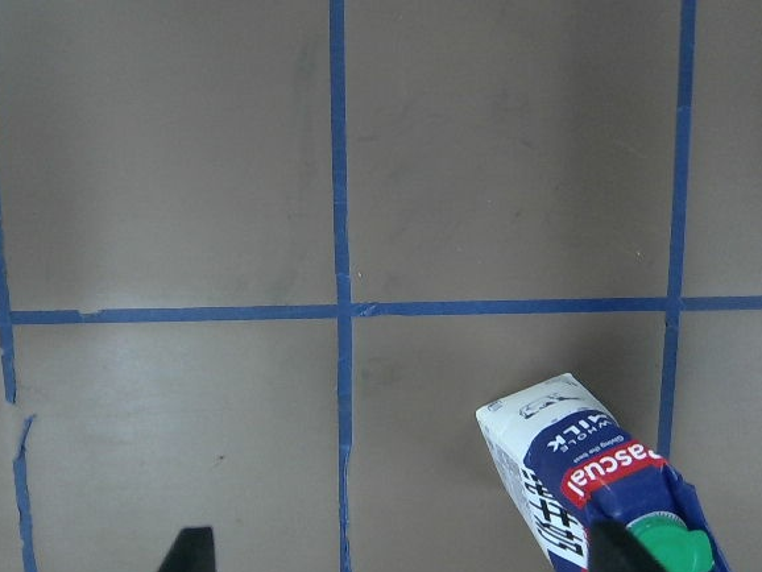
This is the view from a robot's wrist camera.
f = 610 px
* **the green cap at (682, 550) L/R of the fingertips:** right
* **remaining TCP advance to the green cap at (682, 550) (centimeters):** 10
